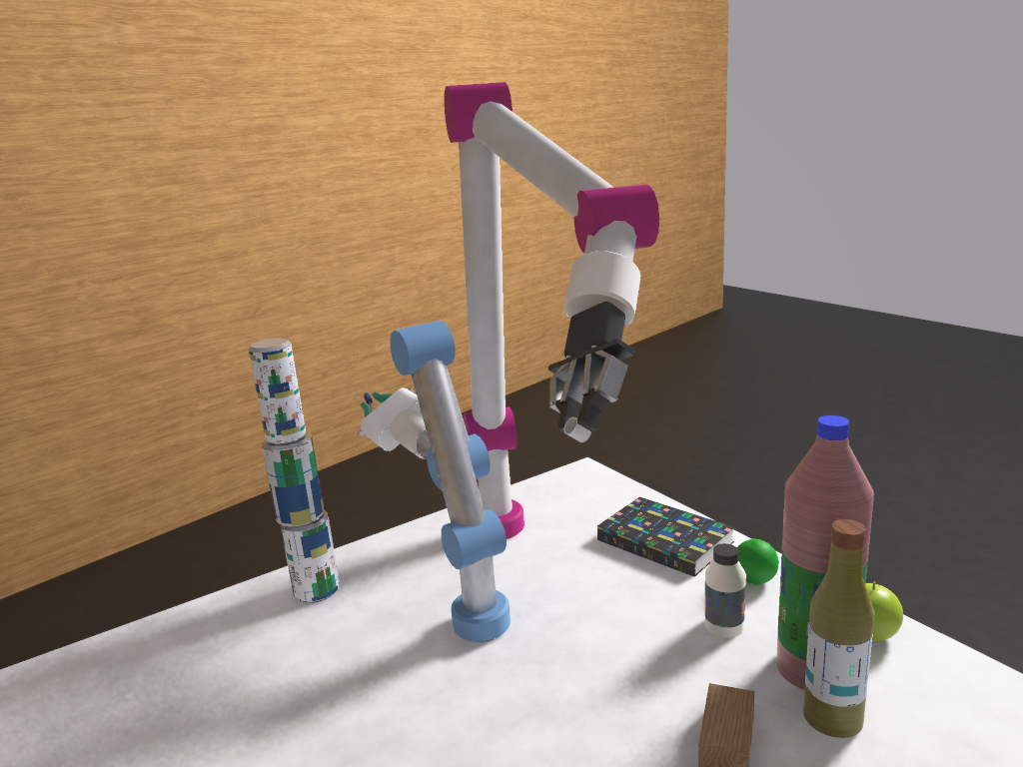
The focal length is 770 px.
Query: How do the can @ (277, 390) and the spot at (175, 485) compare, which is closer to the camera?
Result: The can @ (277, 390).
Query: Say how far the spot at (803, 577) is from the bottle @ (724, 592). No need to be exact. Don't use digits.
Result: Thirteen centimetres.
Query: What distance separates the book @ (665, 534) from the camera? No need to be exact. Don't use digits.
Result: One hundred fifteen centimetres.
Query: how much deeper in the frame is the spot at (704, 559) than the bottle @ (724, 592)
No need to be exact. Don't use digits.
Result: Seventeen centimetres.
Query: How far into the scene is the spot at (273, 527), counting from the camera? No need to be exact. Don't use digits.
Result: Three hundred eighteen centimetres.
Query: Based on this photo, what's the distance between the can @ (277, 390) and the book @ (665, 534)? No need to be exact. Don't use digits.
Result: Sixty centimetres.
